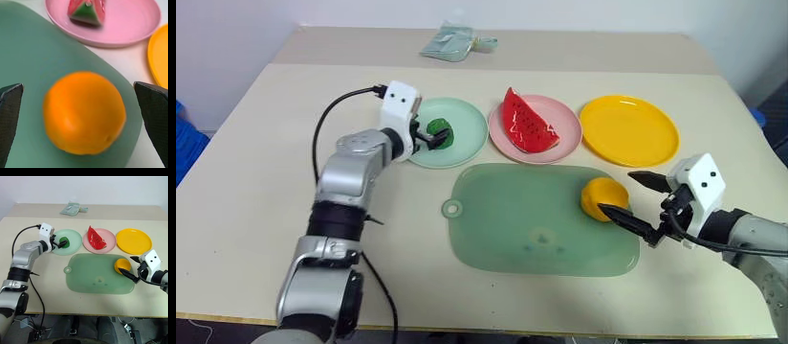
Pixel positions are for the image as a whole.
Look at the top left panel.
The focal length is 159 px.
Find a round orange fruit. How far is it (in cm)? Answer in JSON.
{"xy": [84, 112], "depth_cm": 11.8}
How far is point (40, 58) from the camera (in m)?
0.218
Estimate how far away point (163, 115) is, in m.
0.072
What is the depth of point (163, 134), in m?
0.072
